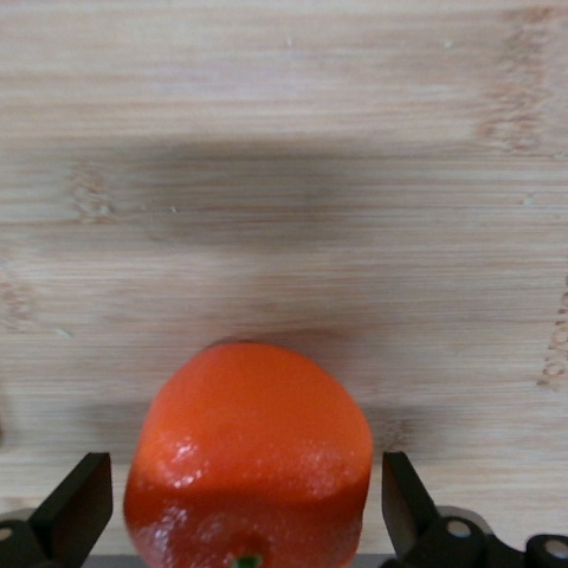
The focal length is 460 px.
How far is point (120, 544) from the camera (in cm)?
19.1
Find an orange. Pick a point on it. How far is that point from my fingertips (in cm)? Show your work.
Where the fingertips would meet: pixel (248, 462), depth ≈ 16.4 cm
Orange: pixel (250, 451), depth ≈ 11.1 cm
Ahead = object depth − fingertip depth = 11.1 − 16.4 = -5.3 cm
Right of the fingertips ≈ 0.4 cm
Down from the fingertips ≈ -2.3 cm
Straight-line distance = √(ahead² + right² + down²) = √((-5.3)² + 0.4² + (-2.3)²) = 5.8 cm
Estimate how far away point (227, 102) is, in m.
0.119
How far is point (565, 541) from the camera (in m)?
0.096
